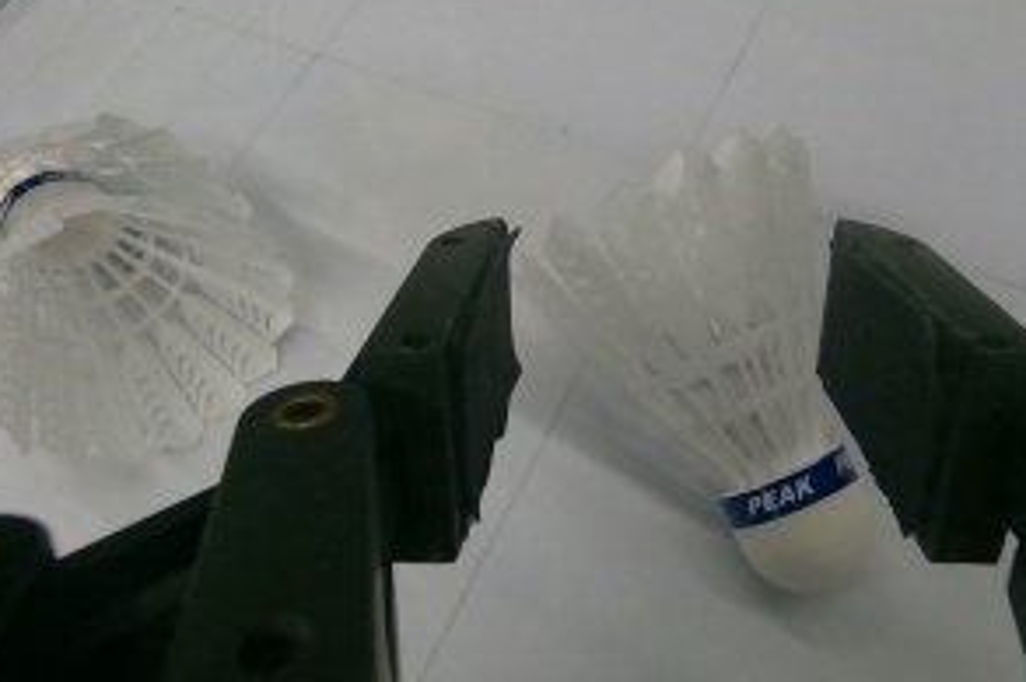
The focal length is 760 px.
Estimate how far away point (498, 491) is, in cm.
16.5
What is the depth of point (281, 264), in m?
0.196
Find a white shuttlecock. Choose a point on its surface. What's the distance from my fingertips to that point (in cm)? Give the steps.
Where the fingertips would meet: at (668, 306), depth ≈ 11.2 cm
White shuttlecock: at (117, 285), depth ≈ 20.3 cm
Forward = object depth − fingertip depth = 20.3 − 11.2 = 9.1 cm
Right of the fingertips ≈ -14.1 cm
Down from the fingertips ≈ 0.0 cm
Total distance = √(forward² + right² + down²) = √(9.1² + (-14.1)² + 0.0²) = 16.8 cm
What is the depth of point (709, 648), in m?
0.147
